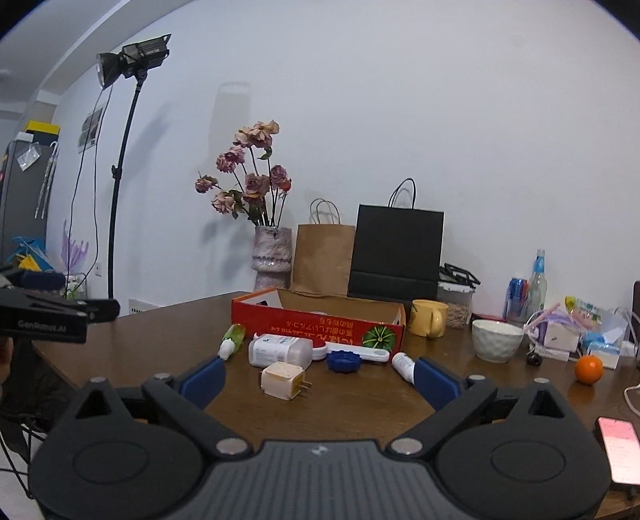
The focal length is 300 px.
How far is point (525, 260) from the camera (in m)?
0.780
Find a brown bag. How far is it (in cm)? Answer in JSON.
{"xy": [323, 260], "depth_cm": 92.5}
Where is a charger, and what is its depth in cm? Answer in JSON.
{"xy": [282, 379], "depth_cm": 34.4}
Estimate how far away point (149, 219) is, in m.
1.254
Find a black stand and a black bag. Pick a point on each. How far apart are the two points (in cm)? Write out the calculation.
Black stand: pixel (115, 192), depth ≈ 86.6 cm
Black bag: pixel (396, 252), depth ≈ 80.9 cm
Gap across the image ≈ 100.8 cm
Depth gap = 86.6 - 80.9 = 5.7 cm
Straight-line distance = √(gap across the image² + depth gap²) = √(100.8² + 5.7²) = 101.0 cm
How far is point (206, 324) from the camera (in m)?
0.615
